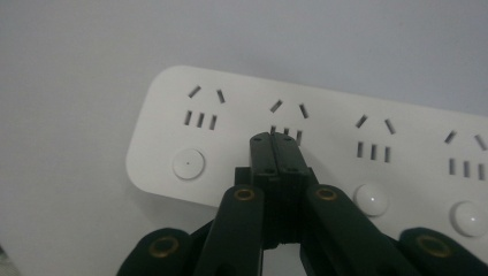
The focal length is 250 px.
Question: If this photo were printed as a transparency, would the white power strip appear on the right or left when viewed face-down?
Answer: left

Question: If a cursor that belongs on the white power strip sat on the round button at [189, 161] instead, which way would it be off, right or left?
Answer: left

